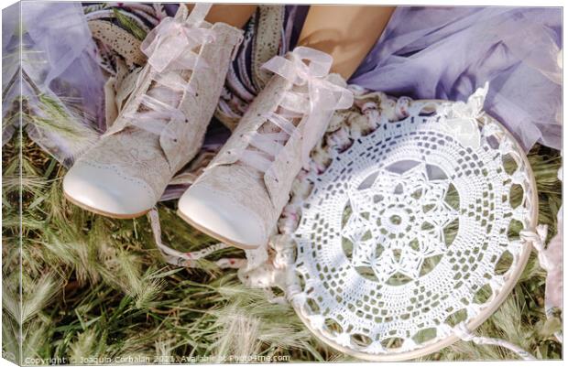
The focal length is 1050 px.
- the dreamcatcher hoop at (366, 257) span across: 26.8 centimetres
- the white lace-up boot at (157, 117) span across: 7.9 centimetres
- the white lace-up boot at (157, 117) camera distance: 96.7 centimetres
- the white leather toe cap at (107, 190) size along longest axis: 8.2 centimetres
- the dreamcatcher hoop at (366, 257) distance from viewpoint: 100.6 centimetres
